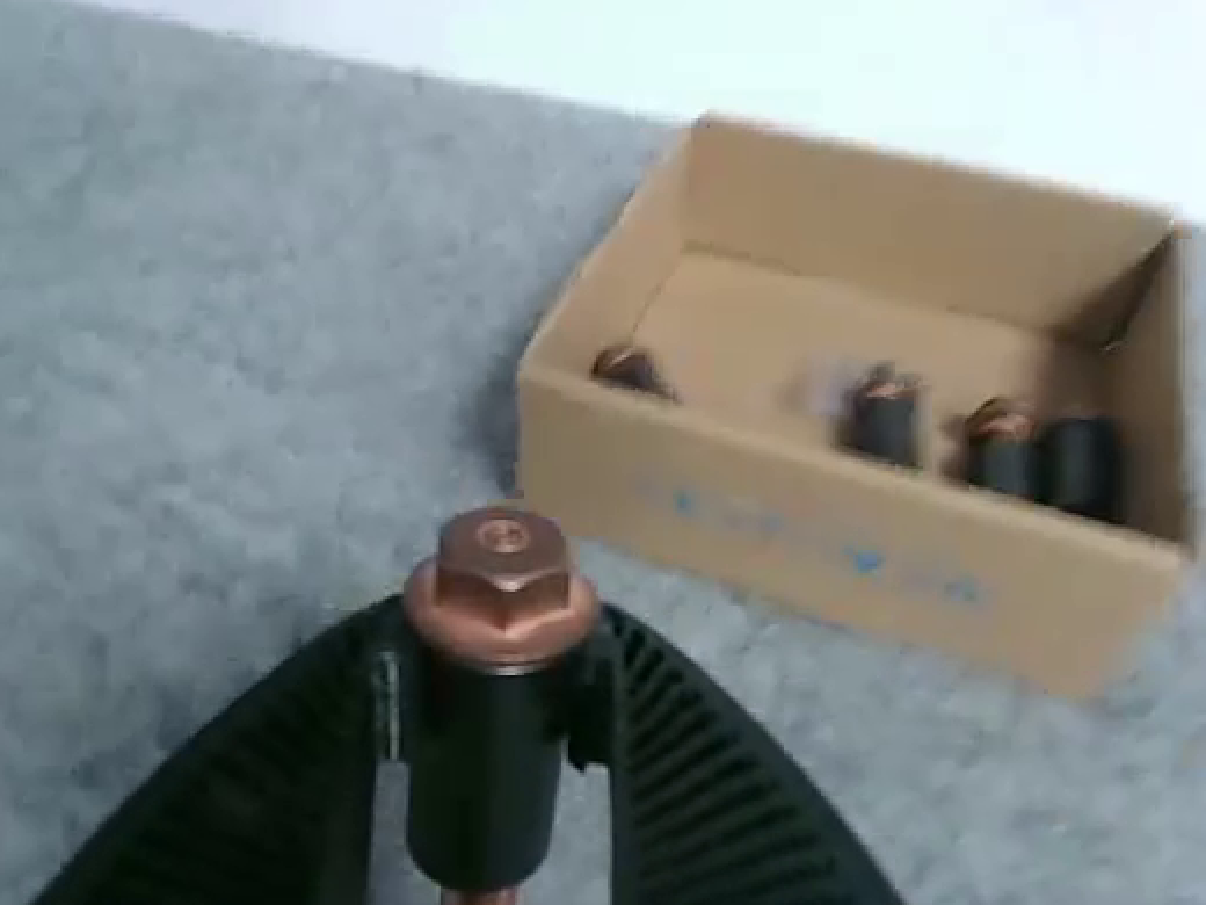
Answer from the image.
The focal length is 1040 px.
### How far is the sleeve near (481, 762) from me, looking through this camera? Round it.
Around 12 cm.

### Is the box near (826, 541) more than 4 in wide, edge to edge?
Yep

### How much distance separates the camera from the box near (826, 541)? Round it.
The depth is 24 cm.

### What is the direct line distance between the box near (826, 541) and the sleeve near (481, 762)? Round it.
Roughly 14 cm.

